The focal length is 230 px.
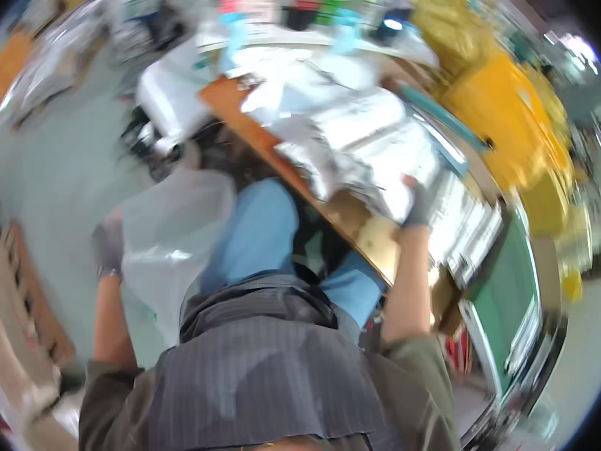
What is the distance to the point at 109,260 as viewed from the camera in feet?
0.956

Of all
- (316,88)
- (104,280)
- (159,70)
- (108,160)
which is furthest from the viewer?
(108,160)

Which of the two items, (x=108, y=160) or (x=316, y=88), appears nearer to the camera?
(x=316, y=88)

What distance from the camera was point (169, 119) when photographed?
0.655m

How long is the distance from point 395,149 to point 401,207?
0.116 meters

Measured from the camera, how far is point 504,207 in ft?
1.769

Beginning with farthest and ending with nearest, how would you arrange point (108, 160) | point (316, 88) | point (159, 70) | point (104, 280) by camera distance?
point (108, 160) → point (159, 70) → point (316, 88) → point (104, 280)

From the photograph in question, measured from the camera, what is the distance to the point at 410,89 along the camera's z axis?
50.7 cm

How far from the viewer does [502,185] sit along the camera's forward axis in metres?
0.536

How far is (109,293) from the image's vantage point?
25.2 centimetres

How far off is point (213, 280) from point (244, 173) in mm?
689

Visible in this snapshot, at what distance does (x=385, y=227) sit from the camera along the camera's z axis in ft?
1.734

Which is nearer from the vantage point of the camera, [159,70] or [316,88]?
[316,88]

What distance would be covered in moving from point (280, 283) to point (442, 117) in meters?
0.554

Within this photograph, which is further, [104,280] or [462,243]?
[462,243]

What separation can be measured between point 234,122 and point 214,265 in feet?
1.122

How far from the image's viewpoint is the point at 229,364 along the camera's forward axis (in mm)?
190

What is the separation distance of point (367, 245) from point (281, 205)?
21.2 centimetres

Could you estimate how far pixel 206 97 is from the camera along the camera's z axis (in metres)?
0.508

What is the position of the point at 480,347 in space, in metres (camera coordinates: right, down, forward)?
(0.542, 0.355, 0.449)

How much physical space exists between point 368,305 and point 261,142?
1.521 ft

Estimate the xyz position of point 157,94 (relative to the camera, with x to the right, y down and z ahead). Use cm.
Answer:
(-54.3, -50.9, 65.1)

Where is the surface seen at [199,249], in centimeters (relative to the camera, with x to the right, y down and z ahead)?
(-24.7, 6.0, 52.7)
